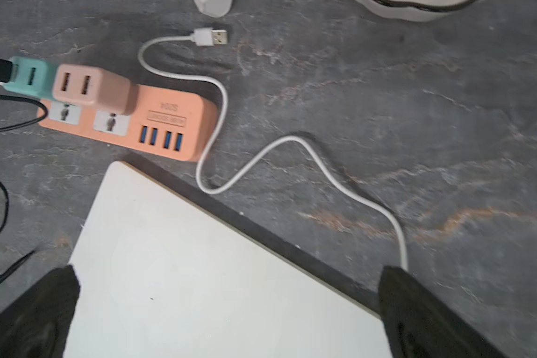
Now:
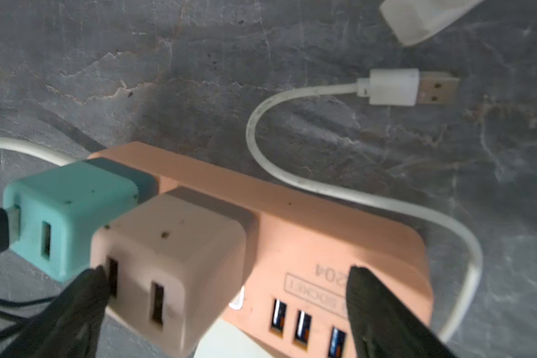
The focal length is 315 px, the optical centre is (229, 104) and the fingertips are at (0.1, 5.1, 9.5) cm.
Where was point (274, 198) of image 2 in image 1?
[146, 79]
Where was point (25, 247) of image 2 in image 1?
[17, 83]
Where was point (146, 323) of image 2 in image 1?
[76, 93]
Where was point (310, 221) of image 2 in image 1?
[161, 84]
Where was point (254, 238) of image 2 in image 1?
[135, 95]
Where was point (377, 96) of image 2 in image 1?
[198, 40]
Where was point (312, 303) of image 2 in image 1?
[159, 121]
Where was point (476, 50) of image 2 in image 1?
[236, 23]
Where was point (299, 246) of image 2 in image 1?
[155, 95]
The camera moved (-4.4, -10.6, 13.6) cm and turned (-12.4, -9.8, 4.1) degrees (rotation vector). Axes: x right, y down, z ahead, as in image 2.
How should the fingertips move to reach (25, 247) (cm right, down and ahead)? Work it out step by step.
Same point in image 1: (17, 83)
Lens distortion: small
Corrected for the turn = (17, 83) rotated by (12.4, 9.8, -4.1) degrees = (80, 30)
Parallax in y = 30 − 247 = -217 px
Pixels from centre = 30 − 104 = -74 px
Depth = (focal length × move down − pixels from centre × move ahead) ÷ parallax = (315 × (-10.6) − (-74) × 13.6) ÷ (-217) = (-3339 − (-1006.4)) ÷ (-217) = -2332.6 ÷ (-217) = 10.7 cm
Right of the camera ≈ -6.9 cm
Down from the camera ≈ 4.5 cm
From the fingertips = (right, down, depth) − fingertips = (-6.9, 4.5, 10.7) − (0.1, 5.1, 9.5) = (-7.0, -0.6, 1.2) cm
Is that point where the fingertips would close? no
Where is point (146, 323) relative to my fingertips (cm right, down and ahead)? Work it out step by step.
Same point in image 1: (76, 93)
Lens distortion: small
Corrected for the turn = (76, 93) rotated by (12.4, 9.8, -4.1) degrees = (132, 35)
Parallax in y = 35 − 323 = -288 px
Pixels from centre = 35 − 104 = -69 px
Depth = (focal length × move down − pixels from centre × move ahead) ÷ parallax = (315 × (-10.6) − (-69) × 13.6) ÷ (-288) = (-3339 − (-938.4)) ÷ (-288) = -2400.6 ÷ (-288) = 8.3 cm
Right of the camera ≈ -2.2 cm
Down from the camera ≈ 5.4 cm
From the fingertips = (right, down, depth) − fingertips = (-2.2, 5.4, 8.3) − (0.1, 5.1, 9.5) = (-2.3, 0.3, -1.2) cm
Is that point where the fingertips would close? maybe
